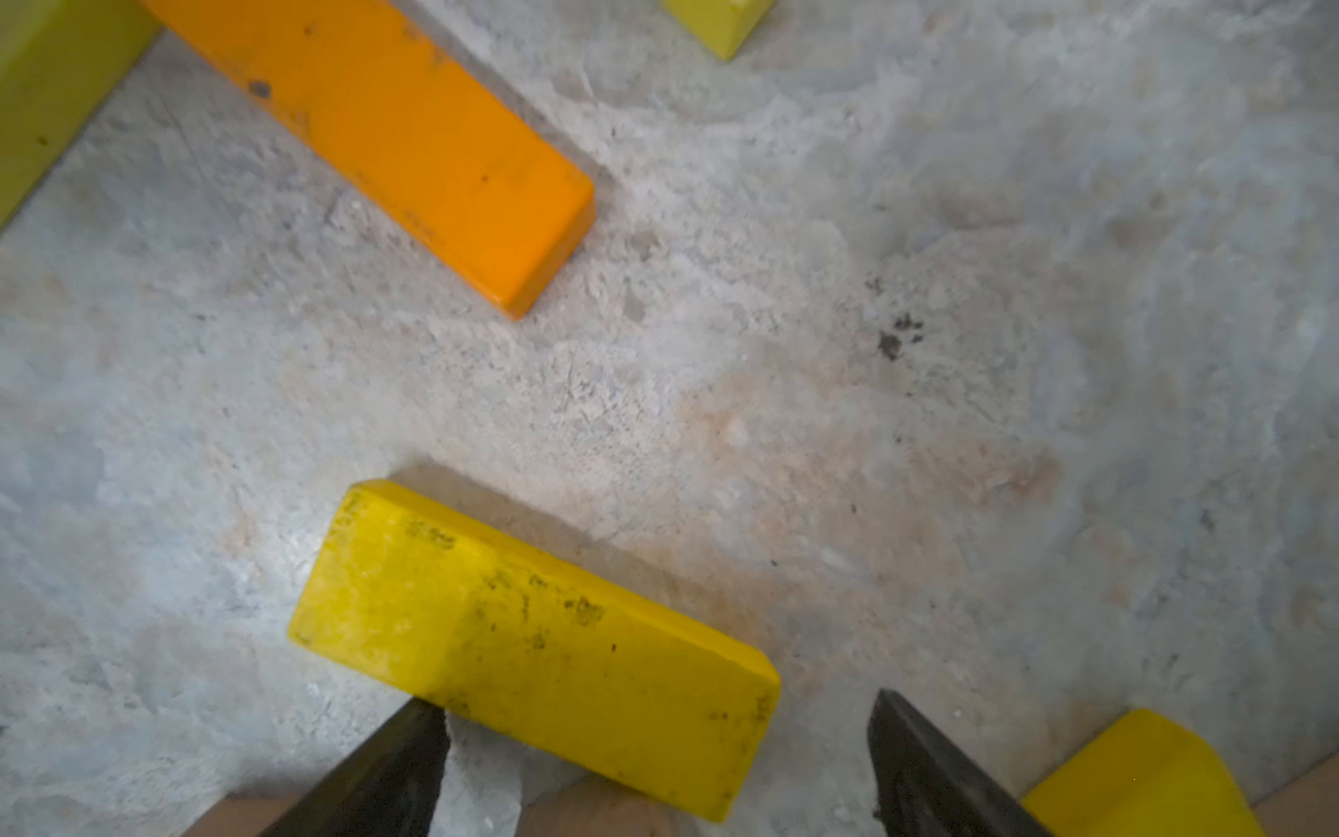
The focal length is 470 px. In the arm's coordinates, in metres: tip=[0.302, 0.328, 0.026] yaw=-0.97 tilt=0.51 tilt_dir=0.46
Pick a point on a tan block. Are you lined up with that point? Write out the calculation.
Tan block: pixel (565, 814)
Where the gripper would land: (651, 711)
Gap right in the picture ≈ -0.017 m
Gap up in the picture ≈ -0.019 m
Picture right, in the arm's axes = (cos(yaw), sin(yaw)) = (cos(-0.97), sin(-0.97)) = (0.565, -0.825)
Picture up, in the arm's axes = (-sin(yaw), cos(yaw)) = (0.825, 0.565)
Move = gap right × picture right + gap up × picture up = -0.017 × (0.565, -0.825) + (-0.019) × (0.825, 0.565) = (-0.025, 0.003) m
Target = tip + move = (0.302, 0.328) + (-0.025, 0.003) = (0.277, 0.331) m
Length of the move = √((-0.025)² + 0.003²) = 0.025 m
Lined up (within 0.02 m)? 0.025 ≥ 0.02, so no
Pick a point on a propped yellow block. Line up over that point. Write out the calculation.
Propped yellow block: pixel (537, 644)
Where the gripper would land: (651, 711)
Gap right in the picture ≈ -0.021 m
Gap up in the picture ≈ 0.015 m
Picture right, in the arm's axes = (cos(yaw), sin(yaw)) = (cos(-0.97), sin(-0.97)) = (0.565, -0.825)
Picture up, in the arm's axes = (-sin(yaw), cos(yaw)) = (0.825, 0.565)
Move = gap right × picture right + gap up × picture up = -0.021 × (0.565, -0.825) + 0.015 × (0.825, 0.565) = (0.001, 0.026) m
Target = tip + move = (0.302, 0.328) + (0.001, 0.026) = (0.303, 0.354) m
Length of the move = √(0.001² + 0.026²) = 0.026 m
Lined up before moving (within 0.02 m)? 0.026 ≥ 0.02, so no
